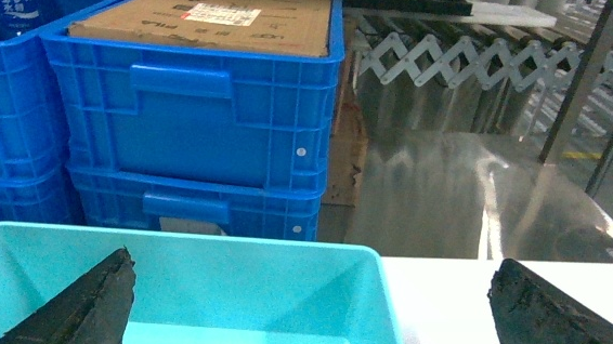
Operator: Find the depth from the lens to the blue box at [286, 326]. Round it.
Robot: About 39 cm.
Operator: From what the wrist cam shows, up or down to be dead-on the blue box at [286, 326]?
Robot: Down.
